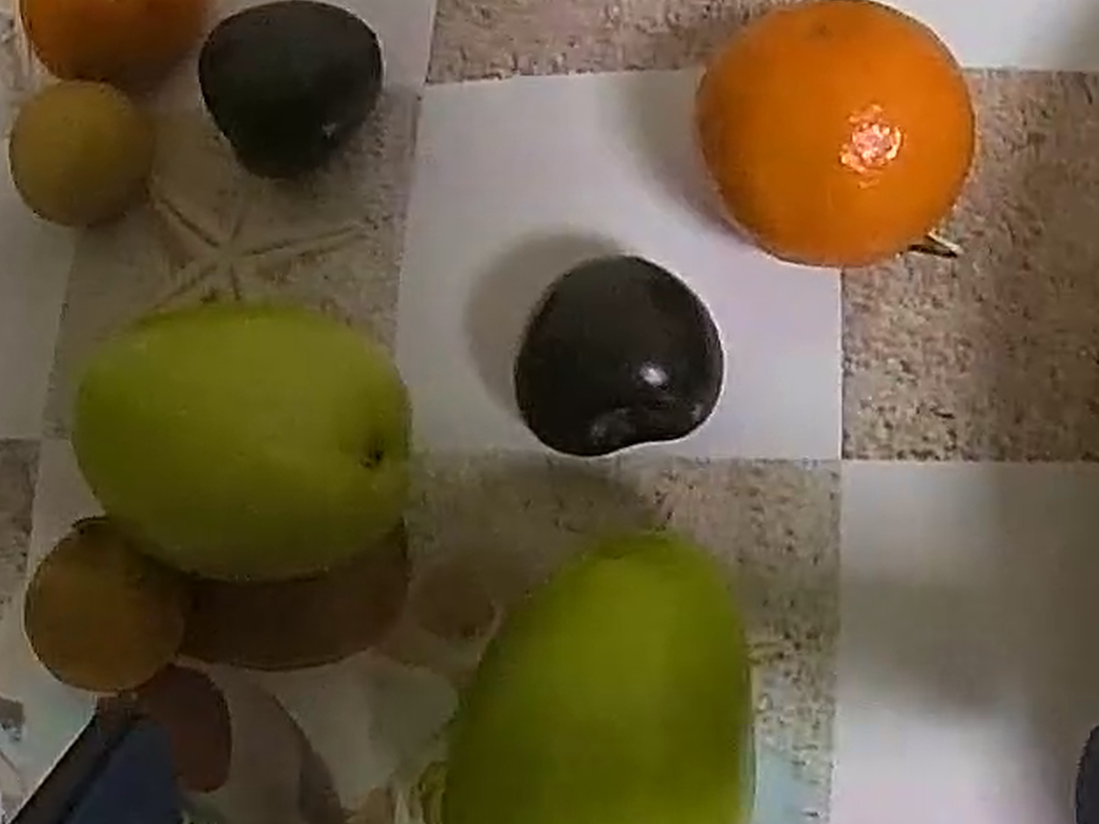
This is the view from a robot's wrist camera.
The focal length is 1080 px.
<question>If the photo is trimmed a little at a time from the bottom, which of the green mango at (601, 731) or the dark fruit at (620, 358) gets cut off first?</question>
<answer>The green mango.</answer>
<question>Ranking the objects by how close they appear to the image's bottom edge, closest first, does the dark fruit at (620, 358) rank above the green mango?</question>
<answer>No.</answer>
